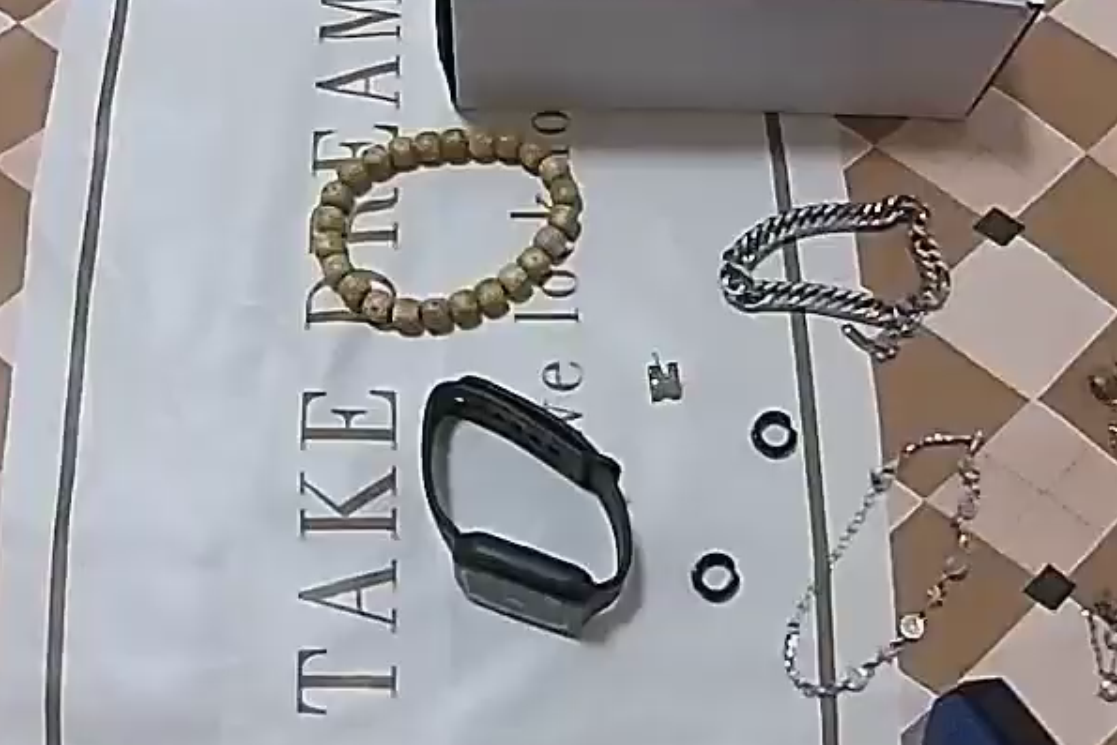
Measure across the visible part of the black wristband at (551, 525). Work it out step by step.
True size: about 6.7 cm
Endpoints: (422, 461), (631, 565)
Size in pixels = sqrt((631 - 422)^2 + (565 - 461)^2) = 233 px
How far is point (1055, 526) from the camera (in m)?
0.317
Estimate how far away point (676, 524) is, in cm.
32.4
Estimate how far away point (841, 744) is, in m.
0.301
